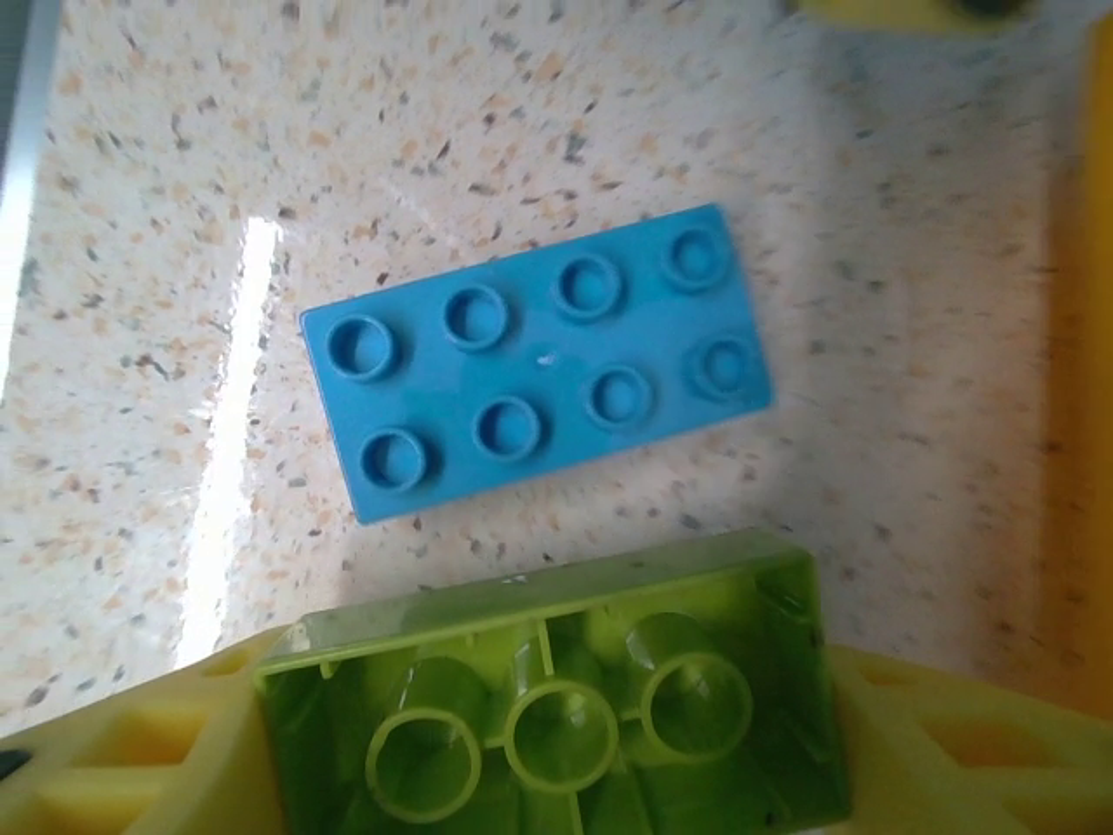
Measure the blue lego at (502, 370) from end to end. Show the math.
Physical span ≈ 6.3 cm
Endpoints: (329, 421), (750, 300)
Span in pixels = √((750 − 329)² + (421 − 300)²) = 438 px
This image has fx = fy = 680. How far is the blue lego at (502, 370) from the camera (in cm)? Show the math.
Depth = focal length × physical span / span in pixels = 680 × 6.3 / 438 = 9.8 cm
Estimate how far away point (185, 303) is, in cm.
11.2
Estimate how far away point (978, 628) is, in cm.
12.2
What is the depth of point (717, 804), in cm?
7.9
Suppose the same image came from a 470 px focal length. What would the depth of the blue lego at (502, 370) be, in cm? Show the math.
Depth = focal length × physical span / span in pixels = 470 × 6.3 / 438 = 6.8 cm
